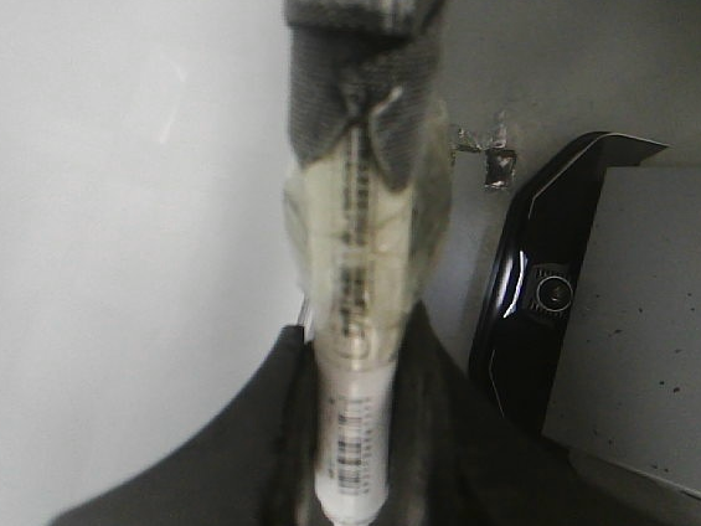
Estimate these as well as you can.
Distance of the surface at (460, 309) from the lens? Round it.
The camera is 103cm from the surface at (460, 309).

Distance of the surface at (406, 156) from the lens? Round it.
The camera is 9cm from the surface at (406, 156).

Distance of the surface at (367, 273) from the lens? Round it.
The camera is 10cm from the surface at (367, 273).

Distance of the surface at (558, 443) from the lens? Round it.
The camera is 79cm from the surface at (558, 443).

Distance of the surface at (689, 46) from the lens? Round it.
The camera is 102cm from the surface at (689, 46).

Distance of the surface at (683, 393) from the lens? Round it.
The camera is 60cm from the surface at (683, 393).

